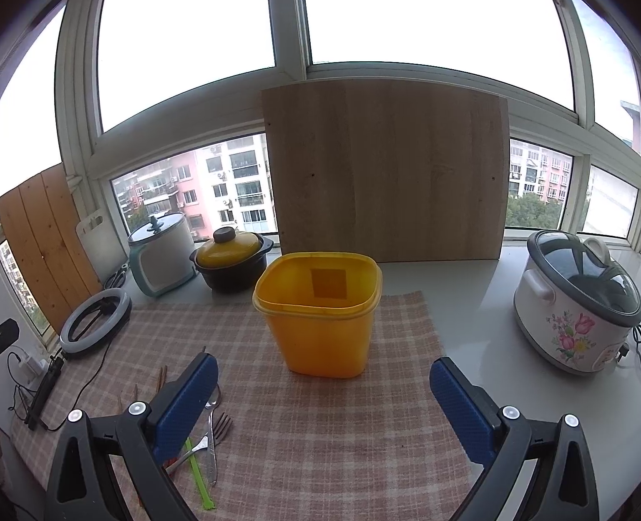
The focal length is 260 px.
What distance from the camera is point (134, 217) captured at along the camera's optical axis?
0.70 metres

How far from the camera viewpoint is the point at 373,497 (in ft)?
0.59

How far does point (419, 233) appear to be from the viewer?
54.7 centimetres

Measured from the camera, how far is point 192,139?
52.8 cm

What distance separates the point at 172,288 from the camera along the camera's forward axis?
1.871ft

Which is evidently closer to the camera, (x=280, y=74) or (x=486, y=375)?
(x=486, y=375)

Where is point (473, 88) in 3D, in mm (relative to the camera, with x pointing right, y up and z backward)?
(336, 393, -401)

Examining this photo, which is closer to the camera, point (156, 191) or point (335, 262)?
point (335, 262)

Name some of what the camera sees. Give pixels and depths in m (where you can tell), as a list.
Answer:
- yellow tub (320, 320): 0.258 m
- flowered rice cooker (578, 308)
- fork (222, 424): 0.271 m

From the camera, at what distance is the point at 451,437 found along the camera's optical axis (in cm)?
22.5

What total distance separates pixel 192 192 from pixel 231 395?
23.03 inches

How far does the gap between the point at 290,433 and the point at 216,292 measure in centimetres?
36.9

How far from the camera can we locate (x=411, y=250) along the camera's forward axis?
1.859 ft

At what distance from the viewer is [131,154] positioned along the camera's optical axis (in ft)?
1.73

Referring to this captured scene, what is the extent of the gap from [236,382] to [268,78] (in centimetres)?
59.1

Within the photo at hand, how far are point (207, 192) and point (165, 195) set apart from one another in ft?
0.50

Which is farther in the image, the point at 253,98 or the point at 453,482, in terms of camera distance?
the point at 253,98

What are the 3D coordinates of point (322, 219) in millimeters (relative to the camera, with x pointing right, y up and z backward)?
(4, 90, -552)
